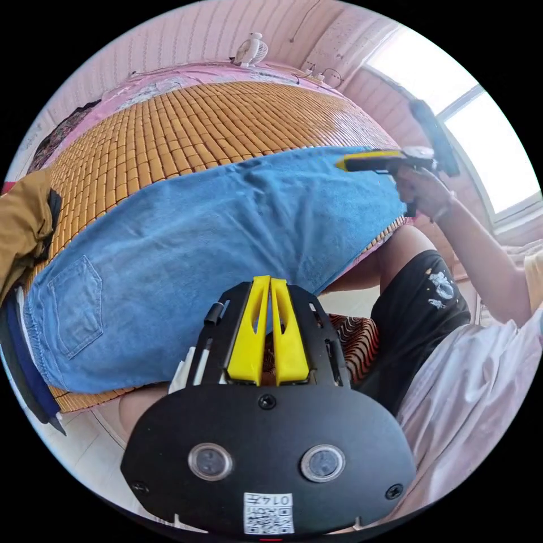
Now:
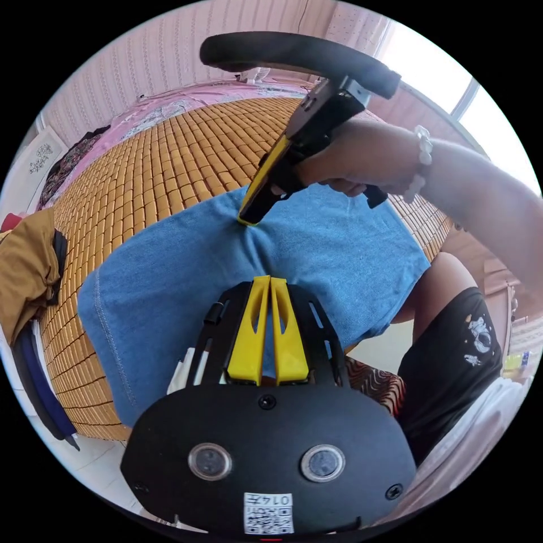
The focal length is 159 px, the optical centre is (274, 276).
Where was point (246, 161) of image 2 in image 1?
[240, 132]
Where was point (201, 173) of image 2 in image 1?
[201, 138]
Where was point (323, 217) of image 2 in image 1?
[302, 178]
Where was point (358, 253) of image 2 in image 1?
[329, 205]
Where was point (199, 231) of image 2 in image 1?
[204, 177]
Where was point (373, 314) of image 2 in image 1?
[342, 250]
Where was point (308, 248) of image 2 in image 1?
[290, 196]
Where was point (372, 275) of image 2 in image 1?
[341, 223]
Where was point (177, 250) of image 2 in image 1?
[185, 189]
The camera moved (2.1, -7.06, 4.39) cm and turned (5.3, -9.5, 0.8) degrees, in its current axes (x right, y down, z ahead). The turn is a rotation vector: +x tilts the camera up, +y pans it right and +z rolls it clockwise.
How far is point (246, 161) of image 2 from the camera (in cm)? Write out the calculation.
In image 1: (240, 132)
Lens distortion: too large to triangulate
Depth by eye ≈ 25.3 cm
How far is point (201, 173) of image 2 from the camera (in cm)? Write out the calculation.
In image 1: (201, 138)
Lens distortion: too large to triangulate
Depth by eye ≈ 23.7 cm
